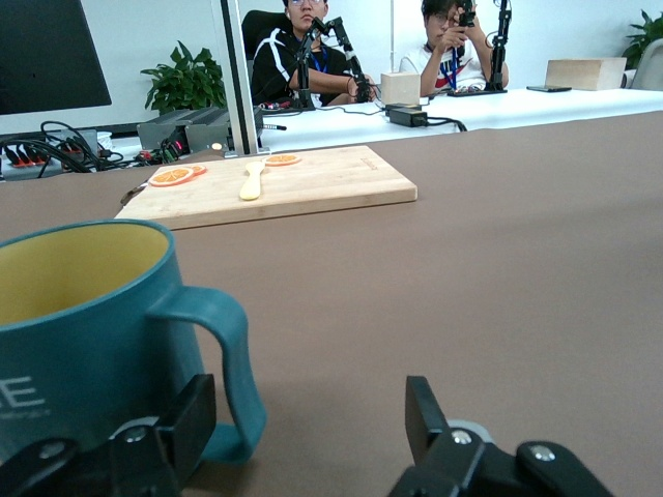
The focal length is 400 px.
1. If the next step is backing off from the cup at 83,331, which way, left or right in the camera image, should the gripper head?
right
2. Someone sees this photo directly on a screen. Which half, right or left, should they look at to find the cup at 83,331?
left
